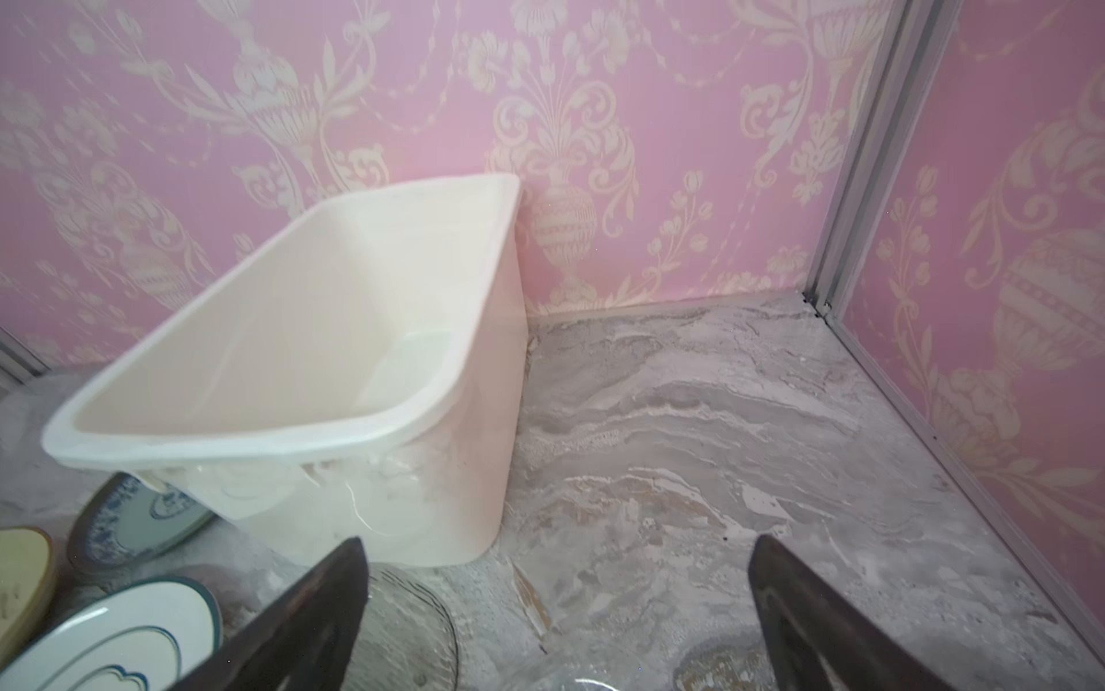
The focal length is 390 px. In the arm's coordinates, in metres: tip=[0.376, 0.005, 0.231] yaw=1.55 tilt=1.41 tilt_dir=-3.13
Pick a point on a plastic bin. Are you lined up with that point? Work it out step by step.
Plastic bin: pixel (419, 497)
Spot straight below the gripper: below the image
Error right in the image ≈ -0.098 m
Error up in the image ≈ 0.085 m
Image right, in the arm's axes = (cos(yaw), sin(yaw)) = (cos(1.55), sin(1.55)) = (0.021, 1.000)
Image up, in the arm's axes = (-sin(yaw), cos(yaw)) = (-1.000, 0.021)
Move = error right * image right + error up * image up = -0.098 * (0.021, 1.000) + 0.085 * (-1.000, 0.021) = (-0.087, -0.096) m
Goal = tip + move = (0.376, 0.005) + (-0.087, -0.096) = (0.289, -0.091) m
Distance to move = sqrt((-0.087)^2 + (-0.096)^2) = 0.130 m
Lined up (within 0.02 m)? 0.130 >= 0.02, so no
